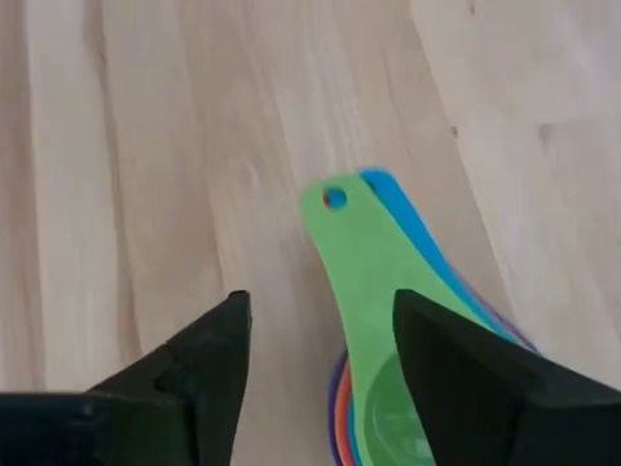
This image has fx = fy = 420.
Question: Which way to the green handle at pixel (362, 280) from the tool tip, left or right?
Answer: Pretty sure it's right.

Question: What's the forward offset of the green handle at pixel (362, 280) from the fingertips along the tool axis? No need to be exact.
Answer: The green handle at pixel (362, 280): 4cm.

